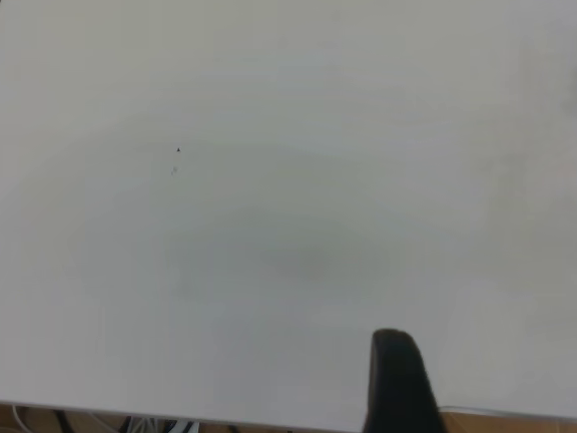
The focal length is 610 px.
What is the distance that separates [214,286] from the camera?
51.6 centimetres

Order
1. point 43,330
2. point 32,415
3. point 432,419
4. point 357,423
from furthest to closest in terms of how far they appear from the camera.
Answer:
point 32,415 > point 43,330 > point 357,423 > point 432,419

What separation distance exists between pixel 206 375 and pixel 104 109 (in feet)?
0.927

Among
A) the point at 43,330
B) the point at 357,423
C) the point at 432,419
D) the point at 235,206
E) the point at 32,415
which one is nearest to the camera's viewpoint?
the point at 432,419

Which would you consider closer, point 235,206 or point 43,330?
point 43,330

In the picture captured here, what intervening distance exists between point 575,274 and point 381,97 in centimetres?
23.6

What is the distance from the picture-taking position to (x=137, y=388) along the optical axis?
0.480 m

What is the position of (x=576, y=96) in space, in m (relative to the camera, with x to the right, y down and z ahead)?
(0.272, -0.113, 0.591)

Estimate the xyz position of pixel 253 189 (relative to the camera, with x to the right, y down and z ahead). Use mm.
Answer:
(-31, -24, 557)

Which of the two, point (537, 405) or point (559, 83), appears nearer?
point (537, 405)

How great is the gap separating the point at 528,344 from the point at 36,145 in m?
0.469

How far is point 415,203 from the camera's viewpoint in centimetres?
54.5

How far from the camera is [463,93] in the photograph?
59.7 cm

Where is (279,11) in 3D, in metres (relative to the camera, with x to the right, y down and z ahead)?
(-0.009, -0.214, 0.651)

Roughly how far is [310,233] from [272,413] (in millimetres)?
155

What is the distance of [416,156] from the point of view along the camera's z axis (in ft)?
1.860

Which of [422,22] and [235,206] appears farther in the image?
[422,22]

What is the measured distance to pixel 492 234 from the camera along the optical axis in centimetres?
53.0

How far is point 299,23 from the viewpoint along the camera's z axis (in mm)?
643

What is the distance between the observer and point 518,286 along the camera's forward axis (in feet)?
1.668

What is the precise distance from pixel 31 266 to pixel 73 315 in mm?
62

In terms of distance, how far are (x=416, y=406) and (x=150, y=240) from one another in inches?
18.26

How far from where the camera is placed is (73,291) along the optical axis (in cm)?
51.8
